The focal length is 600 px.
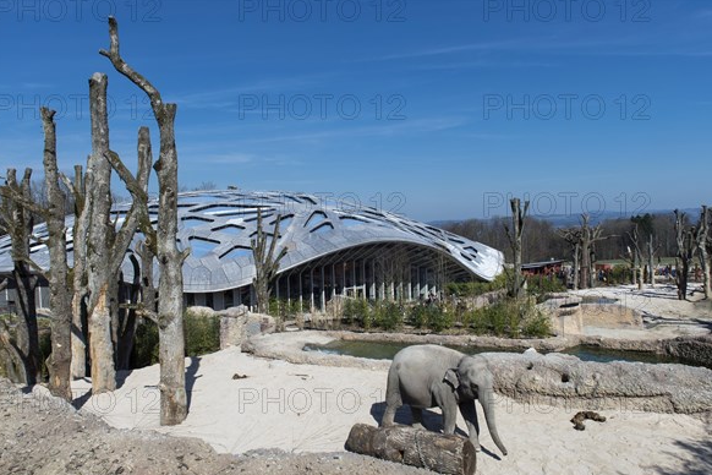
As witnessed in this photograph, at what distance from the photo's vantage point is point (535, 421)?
28.8ft

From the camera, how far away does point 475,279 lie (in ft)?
111

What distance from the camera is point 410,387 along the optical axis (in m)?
7.65

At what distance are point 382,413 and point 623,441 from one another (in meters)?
3.43

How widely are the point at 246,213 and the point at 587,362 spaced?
832 inches

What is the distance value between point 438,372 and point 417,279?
83.5 feet

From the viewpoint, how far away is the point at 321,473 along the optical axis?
5469mm

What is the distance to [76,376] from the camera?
1255 cm

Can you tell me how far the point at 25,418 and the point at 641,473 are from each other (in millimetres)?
7096

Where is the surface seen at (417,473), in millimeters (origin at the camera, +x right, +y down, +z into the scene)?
(584, 2227, 5657)

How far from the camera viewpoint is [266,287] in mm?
21369

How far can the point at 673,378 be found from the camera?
903 centimetres

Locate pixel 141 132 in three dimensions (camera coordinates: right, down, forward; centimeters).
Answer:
(-412, -201, 1153)

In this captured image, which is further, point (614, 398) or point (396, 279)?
point (396, 279)

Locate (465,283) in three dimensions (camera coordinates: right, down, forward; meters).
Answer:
(6.07, 2.55, 33.19)

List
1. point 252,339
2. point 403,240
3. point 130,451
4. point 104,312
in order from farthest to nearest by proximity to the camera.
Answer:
point 403,240 > point 252,339 > point 104,312 > point 130,451

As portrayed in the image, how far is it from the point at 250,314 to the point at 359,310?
392cm

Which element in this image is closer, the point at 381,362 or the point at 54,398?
the point at 54,398

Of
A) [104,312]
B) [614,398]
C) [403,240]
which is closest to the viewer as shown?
[614,398]

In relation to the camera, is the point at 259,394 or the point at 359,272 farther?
the point at 359,272

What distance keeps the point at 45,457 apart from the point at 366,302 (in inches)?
591

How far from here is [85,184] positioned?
12.2 m

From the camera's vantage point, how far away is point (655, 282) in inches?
1487
